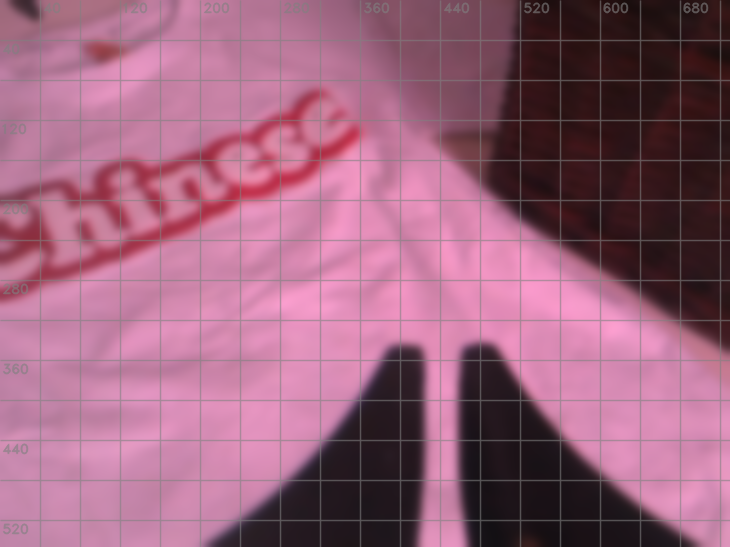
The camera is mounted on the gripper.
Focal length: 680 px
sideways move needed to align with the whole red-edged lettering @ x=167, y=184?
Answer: Compared with the fingertips, the whole red-edged lettering @ x=167, y=184 sits off to the side by 19.8 cm to the left.
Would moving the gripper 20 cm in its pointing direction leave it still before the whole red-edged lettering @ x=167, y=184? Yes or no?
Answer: yes
